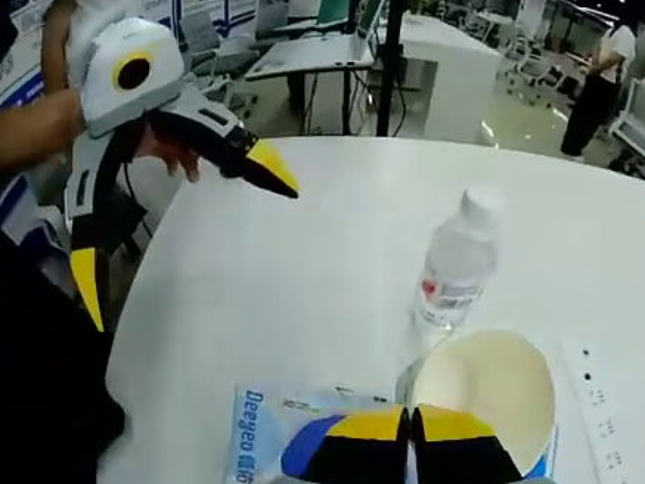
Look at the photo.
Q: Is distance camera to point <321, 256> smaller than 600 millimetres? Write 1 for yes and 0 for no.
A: 1
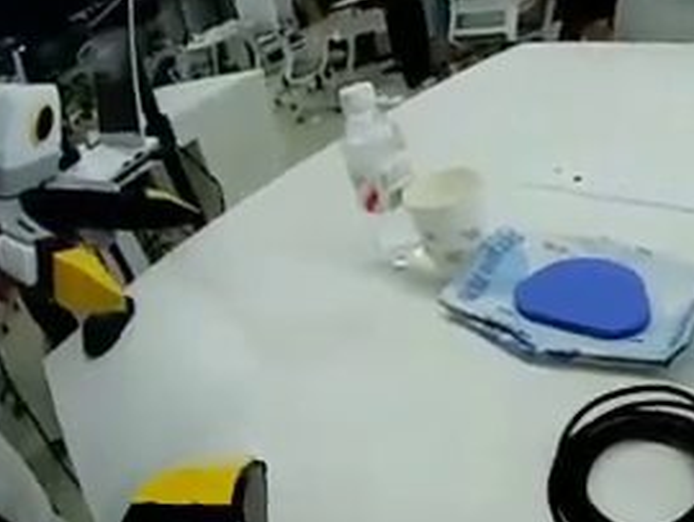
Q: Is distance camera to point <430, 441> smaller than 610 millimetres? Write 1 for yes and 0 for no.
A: 1
